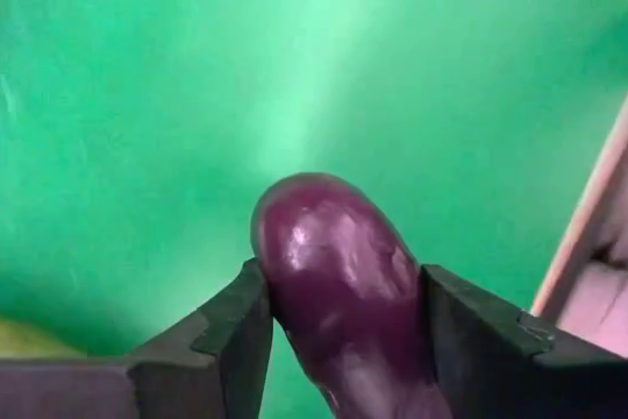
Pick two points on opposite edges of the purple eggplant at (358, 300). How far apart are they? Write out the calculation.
Real size ≈ 3.6 cm
Opposite edges: (281, 324), (419, 282)
Apparent size = sqrt((419 - 281)^2 + (324 - 282)^2) = 144 px
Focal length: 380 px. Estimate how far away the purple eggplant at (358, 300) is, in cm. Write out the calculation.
Distance = focal length * real size / apparent size = 380 * 3.6 / 144 = 9.5 cm
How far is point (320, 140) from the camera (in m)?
0.20
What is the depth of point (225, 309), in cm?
7.6
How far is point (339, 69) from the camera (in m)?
0.20
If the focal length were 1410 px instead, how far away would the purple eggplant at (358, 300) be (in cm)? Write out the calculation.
Distance = focal length * real size / apparent size = 1410 * 3.6 / 144 = 35.2 cm
